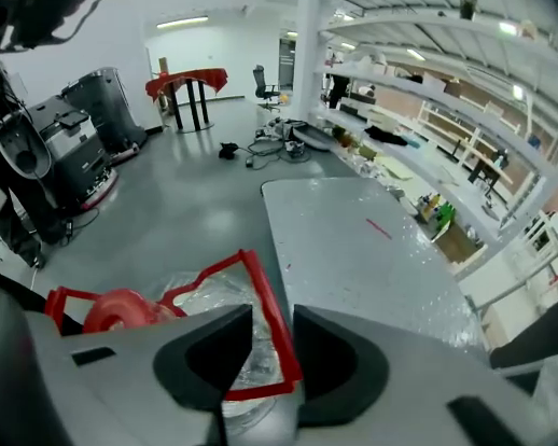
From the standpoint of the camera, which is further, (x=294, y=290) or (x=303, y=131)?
(x=303, y=131)

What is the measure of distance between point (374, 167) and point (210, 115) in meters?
2.755

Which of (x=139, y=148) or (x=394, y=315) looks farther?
(x=139, y=148)

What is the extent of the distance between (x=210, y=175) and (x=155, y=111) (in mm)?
1935

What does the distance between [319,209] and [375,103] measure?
1645 millimetres

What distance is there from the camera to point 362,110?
1.326 m

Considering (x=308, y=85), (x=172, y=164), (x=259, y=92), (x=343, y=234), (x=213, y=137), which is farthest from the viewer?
(x=259, y=92)

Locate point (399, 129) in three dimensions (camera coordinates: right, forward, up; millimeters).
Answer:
(1035, 1120, 803)

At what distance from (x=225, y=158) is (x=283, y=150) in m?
0.525

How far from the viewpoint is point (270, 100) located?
3.989m

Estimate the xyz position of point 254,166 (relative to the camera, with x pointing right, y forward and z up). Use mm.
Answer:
(-184, 1205, 436)

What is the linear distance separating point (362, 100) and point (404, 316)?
1.837 metres

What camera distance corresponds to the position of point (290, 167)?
1213 mm

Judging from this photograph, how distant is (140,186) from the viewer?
1016mm

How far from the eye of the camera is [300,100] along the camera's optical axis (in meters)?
1.548

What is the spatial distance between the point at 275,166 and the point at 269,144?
43.8cm

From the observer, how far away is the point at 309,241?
52.0cm

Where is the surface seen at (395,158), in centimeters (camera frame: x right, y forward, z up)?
(75.7, 89.7, 41.7)

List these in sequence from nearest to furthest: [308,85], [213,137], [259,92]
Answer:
[308,85]
[213,137]
[259,92]

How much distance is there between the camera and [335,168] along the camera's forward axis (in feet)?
4.061

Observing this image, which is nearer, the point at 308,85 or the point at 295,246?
the point at 295,246

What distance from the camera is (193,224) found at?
2.607 ft

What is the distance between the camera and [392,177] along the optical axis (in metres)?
1.434
